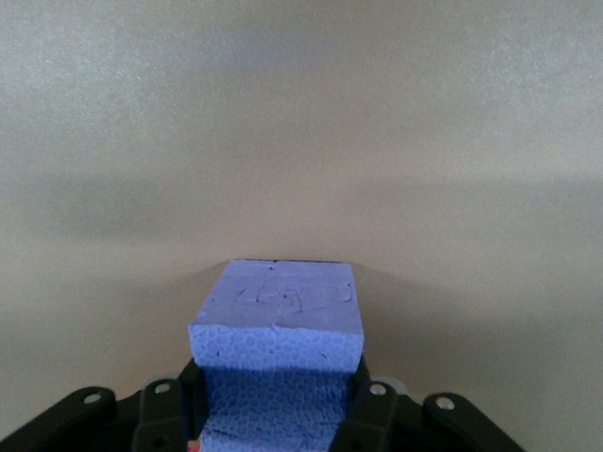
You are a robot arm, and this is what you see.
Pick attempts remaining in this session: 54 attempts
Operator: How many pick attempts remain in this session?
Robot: There are 54 attempts remaining in this session.
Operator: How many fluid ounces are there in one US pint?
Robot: There are 16 US fluid ounces in one US pint.
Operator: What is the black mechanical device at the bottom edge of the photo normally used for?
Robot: It is normally used for grasping and holding objects.
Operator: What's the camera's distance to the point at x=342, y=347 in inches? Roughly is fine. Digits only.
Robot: 5
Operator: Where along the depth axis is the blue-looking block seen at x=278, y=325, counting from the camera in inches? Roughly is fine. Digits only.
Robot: 5
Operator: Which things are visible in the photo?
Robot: A block, gripper fingers and a plain surface.
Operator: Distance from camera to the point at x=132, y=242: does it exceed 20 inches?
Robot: No
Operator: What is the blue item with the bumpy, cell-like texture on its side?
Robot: It is a block that appears to be made of foam.
